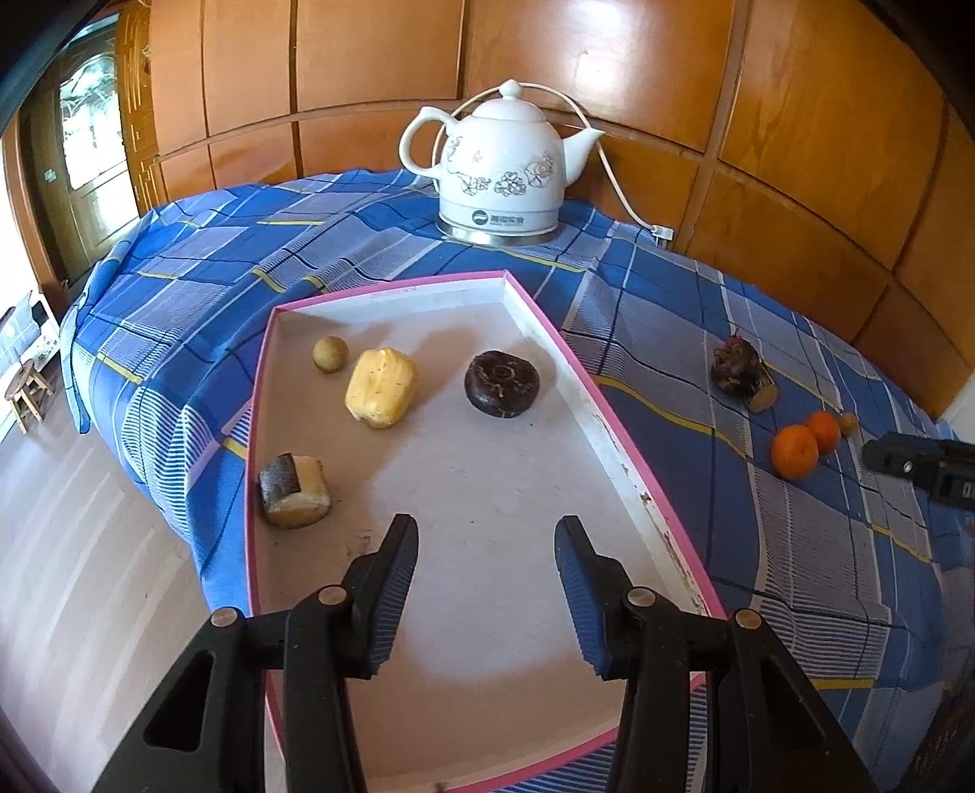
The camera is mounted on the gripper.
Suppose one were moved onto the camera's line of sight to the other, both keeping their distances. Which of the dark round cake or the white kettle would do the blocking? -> The dark round cake
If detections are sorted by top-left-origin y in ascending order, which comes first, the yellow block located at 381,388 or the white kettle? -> The white kettle
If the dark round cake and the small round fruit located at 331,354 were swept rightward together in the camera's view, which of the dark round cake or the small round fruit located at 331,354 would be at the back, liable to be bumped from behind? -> The small round fruit
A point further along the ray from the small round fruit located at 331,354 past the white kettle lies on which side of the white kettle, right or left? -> Right
